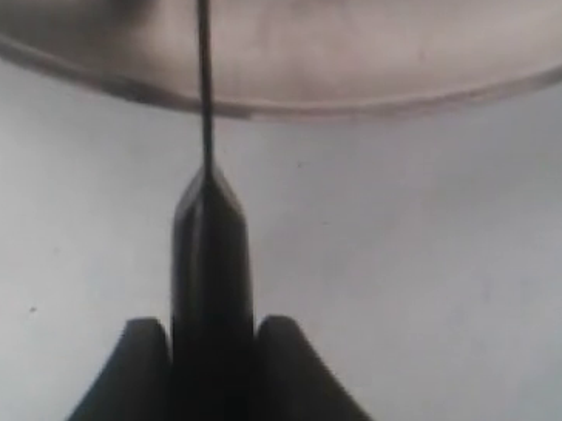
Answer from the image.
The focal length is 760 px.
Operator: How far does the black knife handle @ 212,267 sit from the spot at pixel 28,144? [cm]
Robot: Best guess: 5.7 centimeters.
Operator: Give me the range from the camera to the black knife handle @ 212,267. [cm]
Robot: Roughly 12.2 centimeters.
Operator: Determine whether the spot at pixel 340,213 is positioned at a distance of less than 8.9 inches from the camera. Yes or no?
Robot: yes
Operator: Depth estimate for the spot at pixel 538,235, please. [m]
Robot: 0.180 meters, roughly.
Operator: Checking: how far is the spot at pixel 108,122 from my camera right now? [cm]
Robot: Maybe 15.6 centimeters.
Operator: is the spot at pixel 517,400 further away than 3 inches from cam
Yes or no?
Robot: yes
